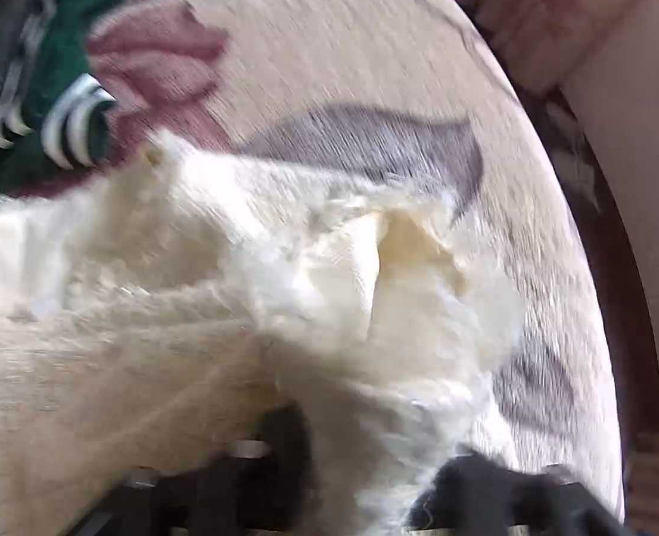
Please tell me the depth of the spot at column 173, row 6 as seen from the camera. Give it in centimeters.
25.2 centimeters
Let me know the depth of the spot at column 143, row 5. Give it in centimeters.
24.9 centimeters
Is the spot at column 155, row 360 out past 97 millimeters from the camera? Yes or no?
Yes
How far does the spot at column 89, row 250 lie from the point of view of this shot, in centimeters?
16.6 centimeters
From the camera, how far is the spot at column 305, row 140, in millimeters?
216 millimeters
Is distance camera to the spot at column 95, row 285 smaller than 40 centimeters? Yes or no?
Yes
